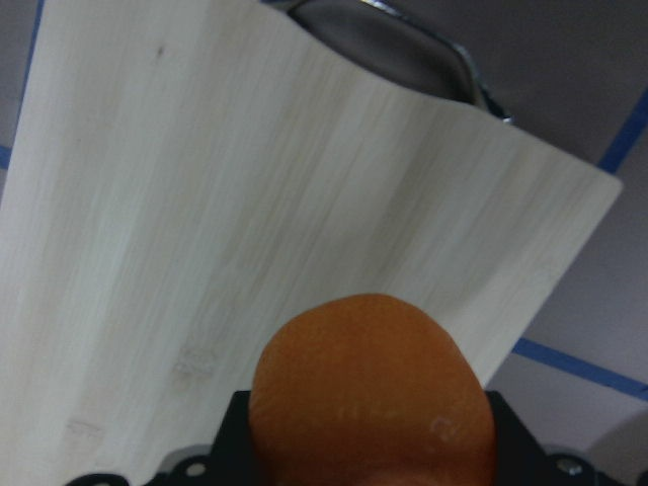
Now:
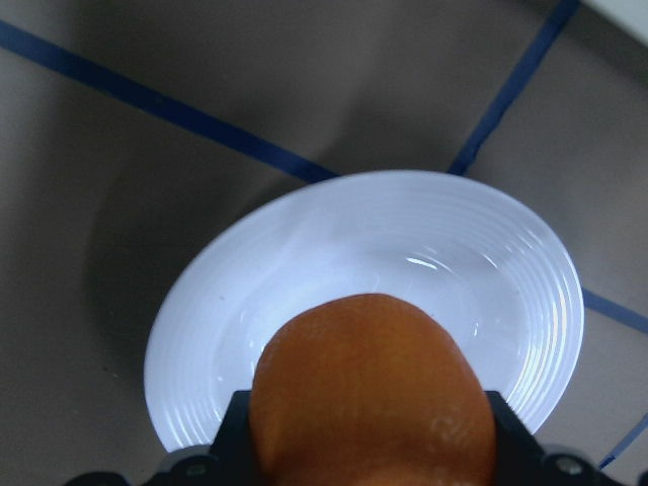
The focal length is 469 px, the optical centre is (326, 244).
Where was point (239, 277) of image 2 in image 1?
out of view
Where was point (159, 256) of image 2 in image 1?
out of view
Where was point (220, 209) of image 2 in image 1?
out of view
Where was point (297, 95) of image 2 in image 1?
out of view
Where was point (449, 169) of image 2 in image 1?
out of view
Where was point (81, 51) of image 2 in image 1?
[619, 373]
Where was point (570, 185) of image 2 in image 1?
out of view
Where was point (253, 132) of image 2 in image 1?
out of view
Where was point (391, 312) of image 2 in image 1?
moved
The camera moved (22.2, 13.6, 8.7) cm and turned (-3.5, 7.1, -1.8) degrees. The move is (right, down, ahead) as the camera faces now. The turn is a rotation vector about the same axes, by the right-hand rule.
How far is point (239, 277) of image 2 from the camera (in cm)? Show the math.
Match in image 1: out of view, so can't triangulate
Depth ≈ 20.9 cm
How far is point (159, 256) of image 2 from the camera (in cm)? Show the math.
Match in image 1: out of view, so can't triangulate
Depth ≈ 23.0 cm
